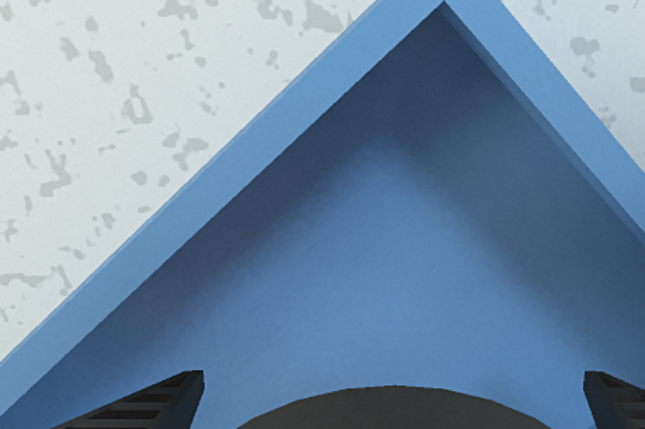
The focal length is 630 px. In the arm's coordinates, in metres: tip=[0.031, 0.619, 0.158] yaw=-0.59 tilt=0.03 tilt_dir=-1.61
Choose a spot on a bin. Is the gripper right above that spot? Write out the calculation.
Bin: pixel (417, 257)
Spot straight below the gripper: (392, 245)
Error right in the picture ≈ 0.008 m
Error up in the picture ≈ -0.004 m
Picture right, in the arm's axes = (cos(yaw), sin(yaw)) = (cos(-0.59), sin(-0.59)) = (0.831, -0.556)
Picture up, in the arm's axes = (-sin(yaw), cos(yaw)) = (0.556, 0.831)
Move = error right × picture right + error up × picture up = 0.008 × (0.831, -0.556) + (-0.004) × (0.556, 0.831) = (0.004, -0.008) m
New position = tip + move = (0.031, 0.619) + (0.004, -0.008) = (0.035, 0.611) m
Distance to move = √(0.004² + (-0.008)²) = 0.009 m
Lined up (within 0.02 m)? 0.009 < 0.02, so yes
